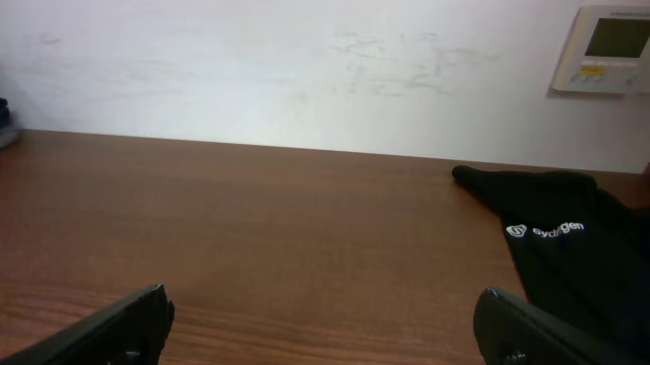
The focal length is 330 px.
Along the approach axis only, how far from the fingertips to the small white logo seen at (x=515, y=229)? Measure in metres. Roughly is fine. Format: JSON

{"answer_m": 0.28}

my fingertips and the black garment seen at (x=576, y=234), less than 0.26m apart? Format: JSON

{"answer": false}

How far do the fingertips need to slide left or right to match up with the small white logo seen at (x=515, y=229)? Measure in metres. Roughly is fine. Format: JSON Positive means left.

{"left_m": -0.24}

